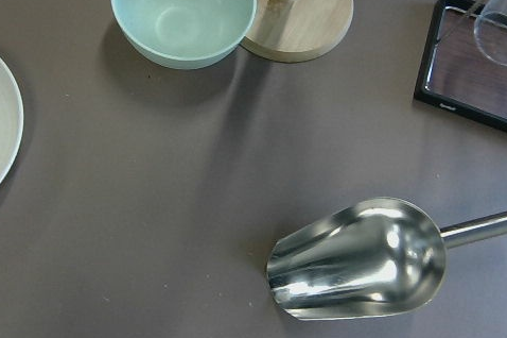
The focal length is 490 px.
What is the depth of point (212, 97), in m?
0.486
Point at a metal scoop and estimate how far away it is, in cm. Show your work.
Position in the image: (368, 260)
Edge pixels: (402, 200), (410, 310)
Apparent size = sqrt((410 - 402)^2 + (310 - 200)^2) = 110 px
True size ≈ 9.2 cm
Distance from the camera = focal length * true size / apparent size = 490 * 9.2 / 110 = 41.0 cm
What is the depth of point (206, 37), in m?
0.494
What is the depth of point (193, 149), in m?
0.467
